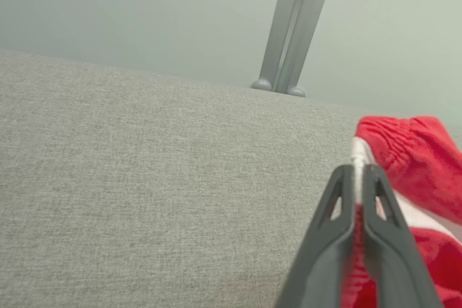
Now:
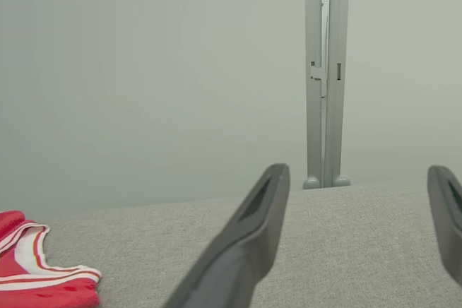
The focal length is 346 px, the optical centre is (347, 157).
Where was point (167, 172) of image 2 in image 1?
[82, 24]
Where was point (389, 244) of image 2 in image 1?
hidden
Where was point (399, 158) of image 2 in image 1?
[363, 86]
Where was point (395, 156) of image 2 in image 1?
[359, 82]
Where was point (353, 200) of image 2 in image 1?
[330, 119]
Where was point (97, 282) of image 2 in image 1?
out of view
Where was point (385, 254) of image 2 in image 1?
hidden
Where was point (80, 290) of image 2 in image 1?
out of view
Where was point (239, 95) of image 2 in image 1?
out of view
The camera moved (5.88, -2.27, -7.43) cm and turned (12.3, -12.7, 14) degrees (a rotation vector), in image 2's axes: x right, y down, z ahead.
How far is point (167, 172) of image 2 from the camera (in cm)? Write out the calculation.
Match in image 1: (82, 24)
Lens distortion: too large to triangulate
Estimated depth ≈ 70.8 cm
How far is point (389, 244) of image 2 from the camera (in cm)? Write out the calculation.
Match in image 1: hidden, so can't triangulate
Estimated depth ≈ 35.8 cm
